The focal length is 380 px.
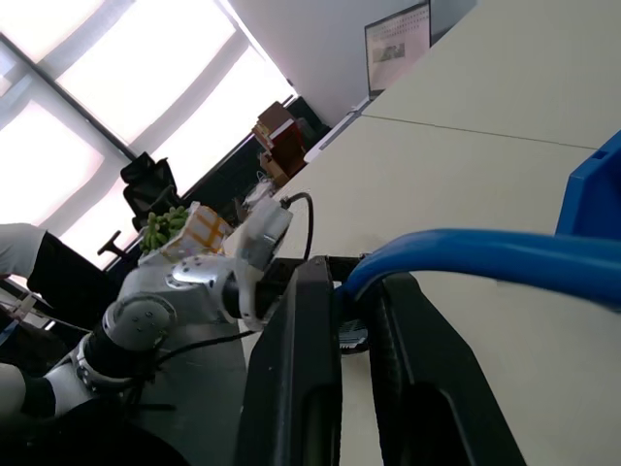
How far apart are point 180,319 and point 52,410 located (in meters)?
0.136

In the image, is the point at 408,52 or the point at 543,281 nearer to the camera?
the point at 543,281

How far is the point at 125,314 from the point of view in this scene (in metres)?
0.337

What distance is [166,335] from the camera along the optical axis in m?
0.359

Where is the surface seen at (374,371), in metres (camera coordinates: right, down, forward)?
(0.013, 0.026, 0.073)

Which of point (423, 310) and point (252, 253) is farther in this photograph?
point (252, 253)

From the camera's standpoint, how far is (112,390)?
1.190 feet

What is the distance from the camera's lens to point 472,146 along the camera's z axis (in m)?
0.467

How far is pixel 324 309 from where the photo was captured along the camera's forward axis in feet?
0.233

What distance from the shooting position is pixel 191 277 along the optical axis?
34.2 centimetres

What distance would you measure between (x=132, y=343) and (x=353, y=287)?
1.080ft

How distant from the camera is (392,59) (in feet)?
3.723

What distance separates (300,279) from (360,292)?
13 mm

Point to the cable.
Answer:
(465, 254)

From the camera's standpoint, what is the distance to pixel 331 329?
66 mm

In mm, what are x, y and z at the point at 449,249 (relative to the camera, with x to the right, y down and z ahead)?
(22, 2, 57)

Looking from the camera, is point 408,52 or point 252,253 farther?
point 408,52

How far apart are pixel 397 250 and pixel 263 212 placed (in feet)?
0.863
